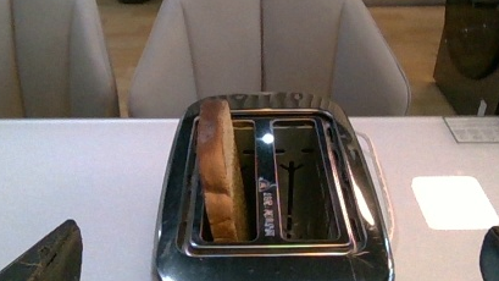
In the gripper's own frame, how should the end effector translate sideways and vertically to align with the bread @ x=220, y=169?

0.9 inches to the left; 4.5 inches down

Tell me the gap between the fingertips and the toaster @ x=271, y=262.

7.8 inches

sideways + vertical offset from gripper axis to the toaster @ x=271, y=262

0.4 inches to the right; 5.6 inches down

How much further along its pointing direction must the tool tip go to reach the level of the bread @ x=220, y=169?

7.6 inches

